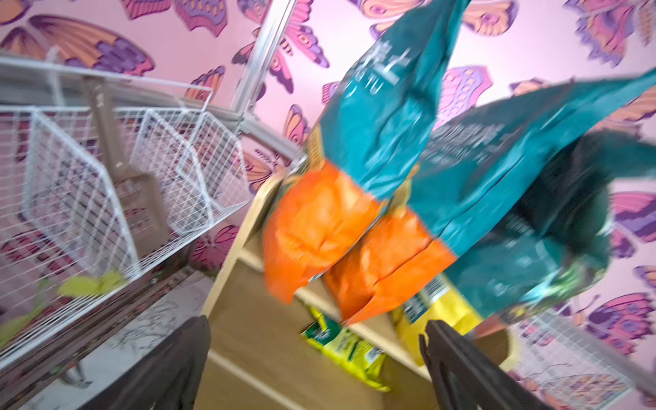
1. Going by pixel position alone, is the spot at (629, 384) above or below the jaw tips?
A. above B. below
B.
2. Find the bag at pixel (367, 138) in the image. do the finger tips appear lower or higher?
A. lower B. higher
A.
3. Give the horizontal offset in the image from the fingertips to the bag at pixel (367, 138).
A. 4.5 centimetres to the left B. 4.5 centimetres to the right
B.
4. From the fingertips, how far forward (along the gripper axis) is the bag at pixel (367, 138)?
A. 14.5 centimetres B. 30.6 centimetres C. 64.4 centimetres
A.
